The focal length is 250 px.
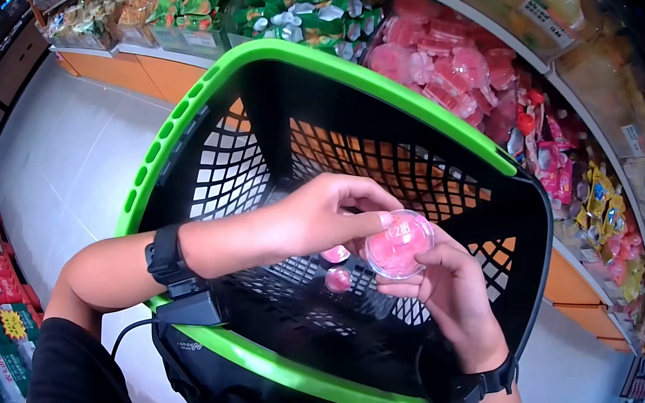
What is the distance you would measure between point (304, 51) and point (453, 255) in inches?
11.54

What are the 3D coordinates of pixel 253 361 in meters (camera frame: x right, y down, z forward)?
(-0.066, 0.155, 0.202)

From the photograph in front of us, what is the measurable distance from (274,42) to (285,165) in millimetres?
336

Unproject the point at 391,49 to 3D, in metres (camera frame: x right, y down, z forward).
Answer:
(0.104, -0.228, 0.313)

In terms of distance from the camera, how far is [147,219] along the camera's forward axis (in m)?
0.26

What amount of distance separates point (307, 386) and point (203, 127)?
34.5 centimetres

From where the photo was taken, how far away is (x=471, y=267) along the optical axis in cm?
18.3

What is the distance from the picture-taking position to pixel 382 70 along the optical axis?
334 mm

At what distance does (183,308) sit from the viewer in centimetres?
17.9

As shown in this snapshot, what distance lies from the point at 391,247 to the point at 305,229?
3.79 inches

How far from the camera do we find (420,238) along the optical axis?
0.766ft

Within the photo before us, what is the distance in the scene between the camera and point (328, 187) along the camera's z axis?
210mm

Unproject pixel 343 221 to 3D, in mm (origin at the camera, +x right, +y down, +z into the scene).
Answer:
(16, 16, 198)

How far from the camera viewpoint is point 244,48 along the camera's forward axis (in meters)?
0.28

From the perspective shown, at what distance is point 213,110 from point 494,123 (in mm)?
456

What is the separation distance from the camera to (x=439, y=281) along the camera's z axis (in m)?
0.23

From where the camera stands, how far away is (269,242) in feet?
0.60
